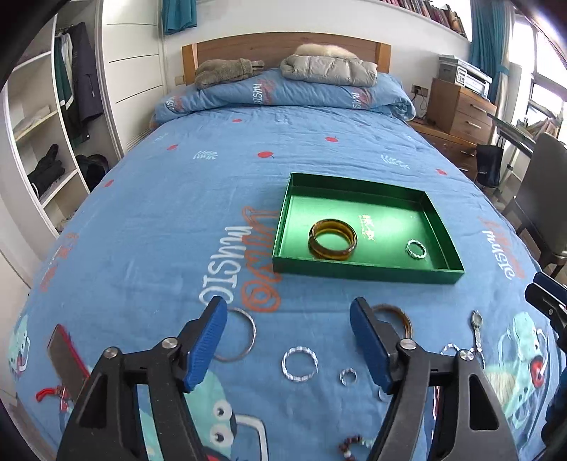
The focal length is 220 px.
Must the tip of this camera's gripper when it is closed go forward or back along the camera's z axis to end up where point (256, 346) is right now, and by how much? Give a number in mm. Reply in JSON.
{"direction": "forward", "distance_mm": 102}

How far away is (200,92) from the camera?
0.956 meters

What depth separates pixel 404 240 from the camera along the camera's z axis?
344 millimetres

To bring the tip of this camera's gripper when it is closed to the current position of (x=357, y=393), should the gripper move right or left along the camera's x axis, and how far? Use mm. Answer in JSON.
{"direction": "right", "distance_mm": 77}

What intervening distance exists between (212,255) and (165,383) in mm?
281

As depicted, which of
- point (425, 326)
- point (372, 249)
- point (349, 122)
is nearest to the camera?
point (425, 326)

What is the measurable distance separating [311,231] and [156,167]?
54.2 cm

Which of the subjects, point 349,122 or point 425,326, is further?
point 349,122

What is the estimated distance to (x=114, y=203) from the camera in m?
0.446

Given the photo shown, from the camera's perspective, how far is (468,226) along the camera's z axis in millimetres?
379

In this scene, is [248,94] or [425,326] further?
[248,94]

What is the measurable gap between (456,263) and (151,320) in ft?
1.554

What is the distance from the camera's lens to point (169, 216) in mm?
391

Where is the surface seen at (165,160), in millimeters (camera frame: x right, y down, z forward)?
(-393, -261, 585)

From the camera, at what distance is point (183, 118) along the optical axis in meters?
0.975

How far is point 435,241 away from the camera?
1.131 feet

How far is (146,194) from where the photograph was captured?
0.457m

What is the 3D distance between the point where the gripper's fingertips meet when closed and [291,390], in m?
0.145

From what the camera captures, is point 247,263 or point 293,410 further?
point 247,263

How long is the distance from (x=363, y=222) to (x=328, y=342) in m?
0.223

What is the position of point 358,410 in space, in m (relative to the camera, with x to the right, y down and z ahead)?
(0.077, 0.185, 0.177)

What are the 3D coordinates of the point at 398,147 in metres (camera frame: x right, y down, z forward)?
(0.412, -0.353, 0.690)

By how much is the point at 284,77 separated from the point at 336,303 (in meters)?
1.221

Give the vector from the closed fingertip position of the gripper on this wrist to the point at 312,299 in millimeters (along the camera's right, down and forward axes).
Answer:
(31, 39, 142)

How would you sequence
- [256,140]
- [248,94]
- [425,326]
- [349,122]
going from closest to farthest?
[425,326]
[256,140]
[349,122]
[248,94]

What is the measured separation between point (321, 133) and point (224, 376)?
76.5 cm

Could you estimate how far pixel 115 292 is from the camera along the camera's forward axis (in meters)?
0.270
